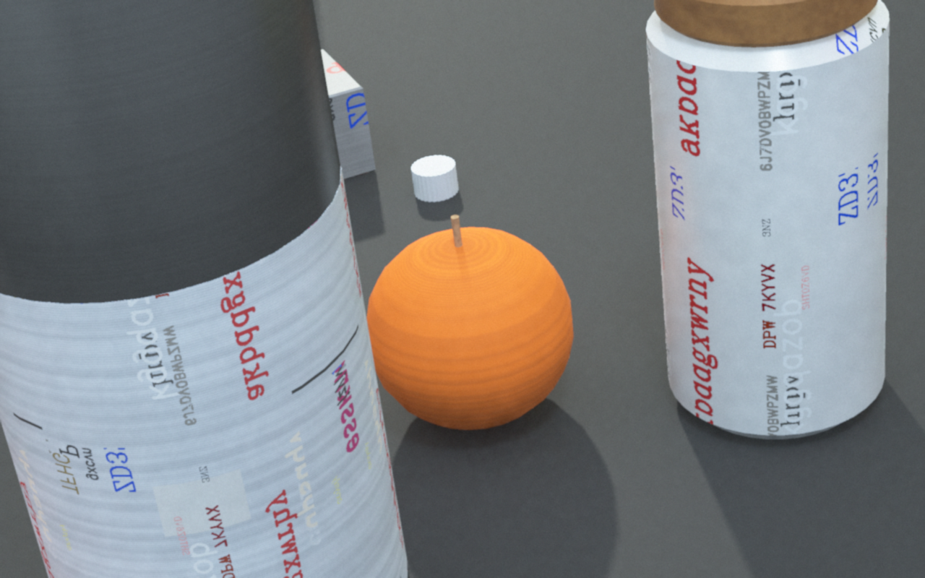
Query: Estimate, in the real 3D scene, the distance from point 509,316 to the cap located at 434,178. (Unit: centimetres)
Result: I'd say 17.5 cm.
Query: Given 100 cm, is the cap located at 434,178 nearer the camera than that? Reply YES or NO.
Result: YES.
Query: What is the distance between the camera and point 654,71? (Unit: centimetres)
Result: It's roughly 50.6 cm from the lens.
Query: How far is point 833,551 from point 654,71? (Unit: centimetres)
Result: It comes to 14.6 cm.
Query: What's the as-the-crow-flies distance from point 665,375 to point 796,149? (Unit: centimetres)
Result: Straight line: 12.0 cm.
